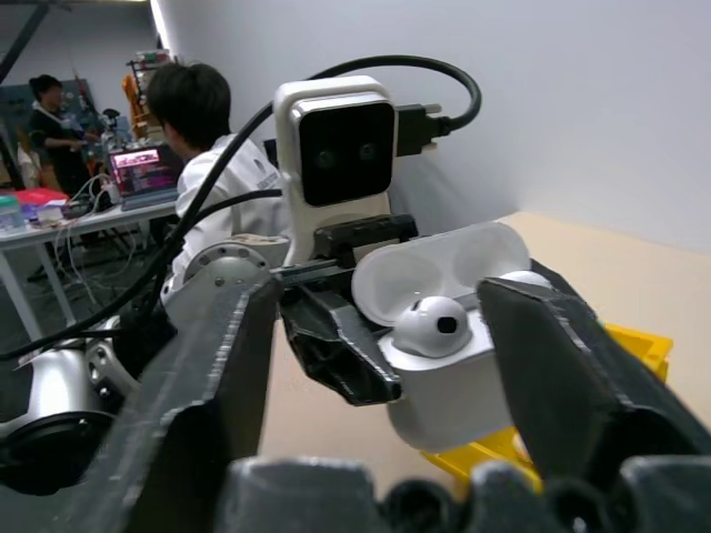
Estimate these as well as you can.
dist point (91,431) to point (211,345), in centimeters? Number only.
23.1

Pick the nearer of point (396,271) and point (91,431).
point (396,271)

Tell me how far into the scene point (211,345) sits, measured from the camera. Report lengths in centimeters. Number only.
6.7

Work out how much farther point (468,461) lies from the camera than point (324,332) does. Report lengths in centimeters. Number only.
17.8

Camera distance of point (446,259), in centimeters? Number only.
13.6

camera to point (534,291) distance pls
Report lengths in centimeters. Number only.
8.4

